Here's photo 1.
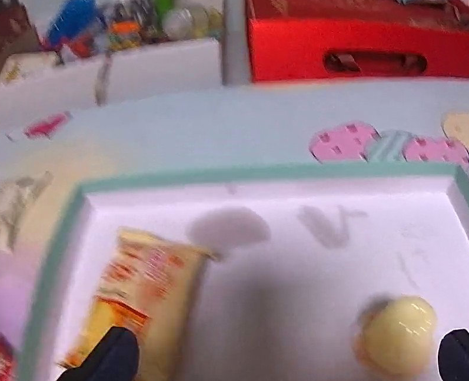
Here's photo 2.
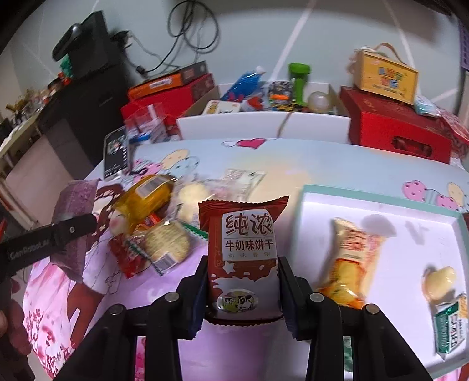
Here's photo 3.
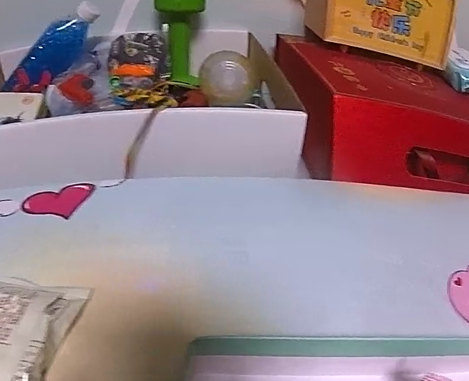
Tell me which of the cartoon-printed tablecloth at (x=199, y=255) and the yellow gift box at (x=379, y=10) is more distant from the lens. The yellow gift box.
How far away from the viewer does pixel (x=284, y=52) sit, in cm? About 52.9 cm.
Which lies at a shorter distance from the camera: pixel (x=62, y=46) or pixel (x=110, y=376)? Pixel (x=110, y=376).
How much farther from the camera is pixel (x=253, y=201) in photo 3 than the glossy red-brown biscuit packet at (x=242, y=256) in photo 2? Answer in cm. 19.1 cm.
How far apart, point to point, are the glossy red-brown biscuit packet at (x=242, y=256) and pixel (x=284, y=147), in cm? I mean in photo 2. About 28.7 cm.
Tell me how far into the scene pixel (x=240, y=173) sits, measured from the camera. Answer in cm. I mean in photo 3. About 35.0 cm.
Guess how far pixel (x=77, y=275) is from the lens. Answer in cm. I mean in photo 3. About 21.6 cm.
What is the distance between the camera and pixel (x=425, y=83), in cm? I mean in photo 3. About 47.6 cm.
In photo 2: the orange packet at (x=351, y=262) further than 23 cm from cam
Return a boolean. False
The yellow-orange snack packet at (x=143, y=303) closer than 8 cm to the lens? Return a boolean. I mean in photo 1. False
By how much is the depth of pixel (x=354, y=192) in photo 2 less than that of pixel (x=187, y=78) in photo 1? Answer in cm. 20.4 cm.
